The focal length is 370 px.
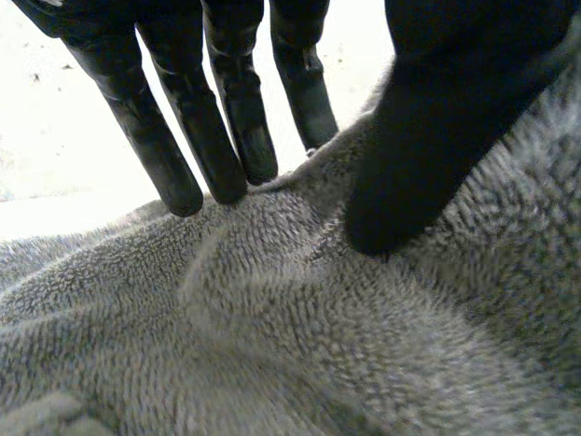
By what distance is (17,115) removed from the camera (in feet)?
1.472

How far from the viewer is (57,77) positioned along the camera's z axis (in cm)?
47.2

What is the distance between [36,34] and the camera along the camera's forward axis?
45.0 cm

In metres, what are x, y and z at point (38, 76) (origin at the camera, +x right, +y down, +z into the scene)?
(-0.316, -0.178, 0.457)

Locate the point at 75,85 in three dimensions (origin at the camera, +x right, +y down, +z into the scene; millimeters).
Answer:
(-287, -177, 487)

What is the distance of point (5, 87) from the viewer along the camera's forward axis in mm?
437

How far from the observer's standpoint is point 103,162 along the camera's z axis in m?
0.529

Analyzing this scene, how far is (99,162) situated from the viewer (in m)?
0.525

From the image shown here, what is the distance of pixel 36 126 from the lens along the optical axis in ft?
1.523

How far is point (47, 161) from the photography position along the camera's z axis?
1.570 ft

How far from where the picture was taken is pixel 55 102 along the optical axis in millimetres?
475
